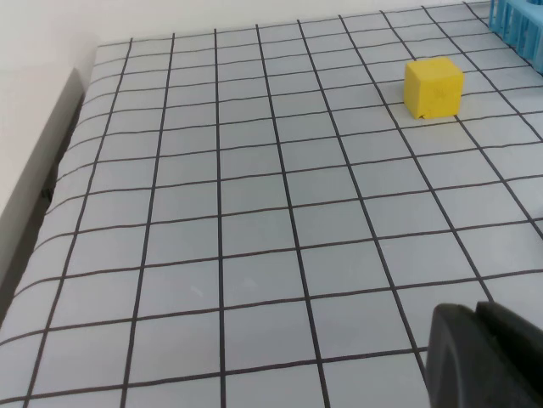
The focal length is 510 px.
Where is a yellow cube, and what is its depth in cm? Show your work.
Location: (433, 87)
Edges: (433, 58), (433, 118)
Apparent span = 118 - 58 = 60 px
Physical span ≈ 4.9 cm
Depth = focal length × physical span / apparent span = 510 × 4.9 / 60 = 41.6 cm
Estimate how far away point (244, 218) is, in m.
0.353
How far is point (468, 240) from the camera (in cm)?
32.2
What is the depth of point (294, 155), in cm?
40.9
